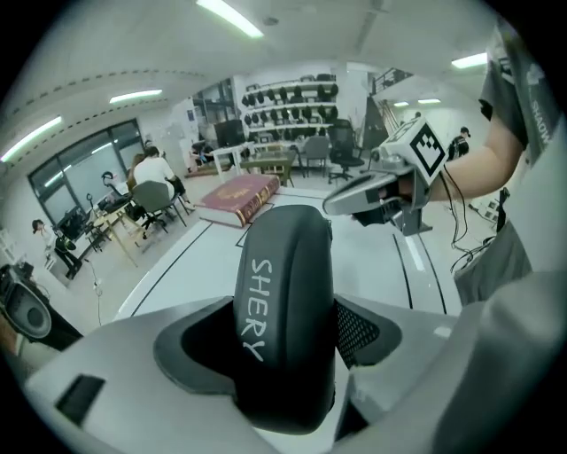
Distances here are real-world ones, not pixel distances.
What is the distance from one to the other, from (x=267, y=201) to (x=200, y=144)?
488.9 centimetres

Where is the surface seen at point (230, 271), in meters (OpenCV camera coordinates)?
(-0.088, 0.074, 0.213)

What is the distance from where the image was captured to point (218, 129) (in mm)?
1970

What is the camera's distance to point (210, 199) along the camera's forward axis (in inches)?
12.72

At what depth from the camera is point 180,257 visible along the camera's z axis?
0.783ft

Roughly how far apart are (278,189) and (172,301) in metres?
0.407

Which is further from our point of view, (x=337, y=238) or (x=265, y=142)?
(x=265, y=142)

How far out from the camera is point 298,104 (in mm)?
2046

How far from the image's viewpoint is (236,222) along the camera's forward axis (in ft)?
0.930

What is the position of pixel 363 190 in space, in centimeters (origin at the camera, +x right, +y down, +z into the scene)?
(10.2, -4.8, 15.0)

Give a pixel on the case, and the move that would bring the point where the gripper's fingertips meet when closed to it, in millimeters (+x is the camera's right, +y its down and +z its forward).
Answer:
[285, 293], offset (-6, -16, -38)

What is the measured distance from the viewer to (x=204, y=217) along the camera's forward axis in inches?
12.79

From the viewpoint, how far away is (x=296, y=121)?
90.86 inches

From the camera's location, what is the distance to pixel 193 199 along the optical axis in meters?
2.409

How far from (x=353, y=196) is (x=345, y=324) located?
14.4 centimetres

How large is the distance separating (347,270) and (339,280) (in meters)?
0.025

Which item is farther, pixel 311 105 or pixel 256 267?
pixel 311 105

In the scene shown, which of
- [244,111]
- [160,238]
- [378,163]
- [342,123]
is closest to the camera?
[378,163]
